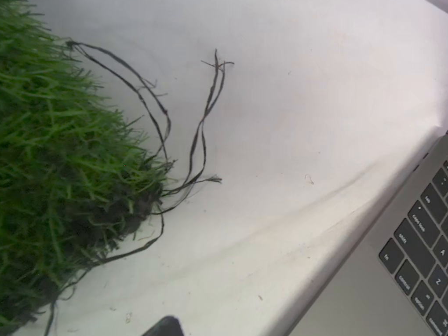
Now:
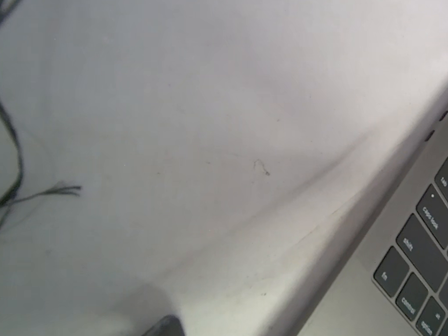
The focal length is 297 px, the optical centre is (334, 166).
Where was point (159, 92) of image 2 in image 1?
[261, 134]
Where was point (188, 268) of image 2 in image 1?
[269, 231]
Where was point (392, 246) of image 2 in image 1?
[391, 238]
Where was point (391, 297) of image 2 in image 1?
[391, 273]
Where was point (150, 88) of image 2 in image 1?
[257, 132]
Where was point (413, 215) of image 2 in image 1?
[406, 219]
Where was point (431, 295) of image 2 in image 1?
[421, 279]
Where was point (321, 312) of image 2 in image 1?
[344, 273]
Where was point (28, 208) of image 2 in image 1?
[201, 187]
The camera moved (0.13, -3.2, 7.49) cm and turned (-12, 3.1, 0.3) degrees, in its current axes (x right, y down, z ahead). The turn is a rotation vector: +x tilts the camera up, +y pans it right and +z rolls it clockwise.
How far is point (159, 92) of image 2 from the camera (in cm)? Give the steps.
In image 1: (261, 134)
Lens distortion: small, but non-square pixels can throw off triangulation
Depth ≈ 9.3 cm
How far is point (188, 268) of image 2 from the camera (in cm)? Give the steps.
In image 1: (269, 231)
Lens distortion: small, but non-square pixels can throw off triangulation
Depth ≈ 9.8 cm
